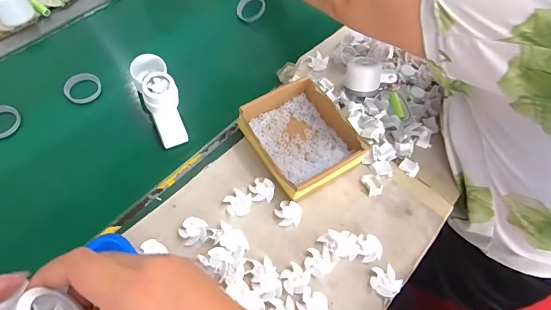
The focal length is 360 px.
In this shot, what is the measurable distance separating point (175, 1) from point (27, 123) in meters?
0.42

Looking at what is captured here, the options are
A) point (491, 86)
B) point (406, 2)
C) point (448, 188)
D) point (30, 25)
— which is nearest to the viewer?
point (491, 86)

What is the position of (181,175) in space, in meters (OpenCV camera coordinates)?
(-0.147, 0.031, 0.562)

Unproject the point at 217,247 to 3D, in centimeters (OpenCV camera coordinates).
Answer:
(-7.9, 12.4, 49.1)

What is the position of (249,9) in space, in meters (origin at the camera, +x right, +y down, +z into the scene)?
(-0.059, -0.318, 0.787)

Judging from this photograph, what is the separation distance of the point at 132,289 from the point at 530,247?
22.72 inches

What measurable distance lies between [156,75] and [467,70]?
0.45m

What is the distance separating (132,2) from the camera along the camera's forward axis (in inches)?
30.41

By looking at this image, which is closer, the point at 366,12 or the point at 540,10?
the point at 540,10

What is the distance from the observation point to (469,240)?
2.032 feet

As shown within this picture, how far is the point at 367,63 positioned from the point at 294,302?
413mm

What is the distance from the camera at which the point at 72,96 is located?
2.042ft

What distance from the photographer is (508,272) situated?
2.017ft

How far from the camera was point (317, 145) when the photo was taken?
0.60 metres

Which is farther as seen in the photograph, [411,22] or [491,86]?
[411,22]

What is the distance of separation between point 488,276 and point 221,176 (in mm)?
476

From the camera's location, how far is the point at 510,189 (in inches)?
21.03

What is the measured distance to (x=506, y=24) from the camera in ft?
1.48

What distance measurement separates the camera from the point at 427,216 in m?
0.58

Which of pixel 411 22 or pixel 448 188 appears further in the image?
pixel 448 188

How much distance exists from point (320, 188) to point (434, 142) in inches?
8.96

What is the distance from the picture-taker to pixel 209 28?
83.7 centimetres

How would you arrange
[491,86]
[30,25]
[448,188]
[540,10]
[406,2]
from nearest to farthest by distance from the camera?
[540,10], [491,86], [406,2], [448,188], [30,25]
